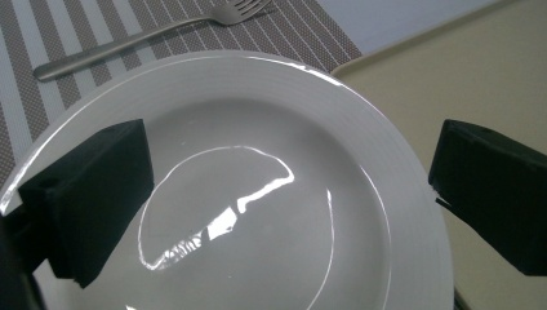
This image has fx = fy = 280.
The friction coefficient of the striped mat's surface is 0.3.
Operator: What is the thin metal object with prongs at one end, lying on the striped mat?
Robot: It is a fork.
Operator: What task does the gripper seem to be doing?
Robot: It seems to be getting ready to pick up or set down tableware.
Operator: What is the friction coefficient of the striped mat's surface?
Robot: The friction coefficient of the striped mat's surface is 0.3.
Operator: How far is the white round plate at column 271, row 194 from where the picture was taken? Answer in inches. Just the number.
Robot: 6.6
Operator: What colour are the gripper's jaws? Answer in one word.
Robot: Black
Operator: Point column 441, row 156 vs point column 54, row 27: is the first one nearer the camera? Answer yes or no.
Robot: Yes
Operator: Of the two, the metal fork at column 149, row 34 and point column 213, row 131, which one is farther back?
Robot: metal fork at column 149, row 34
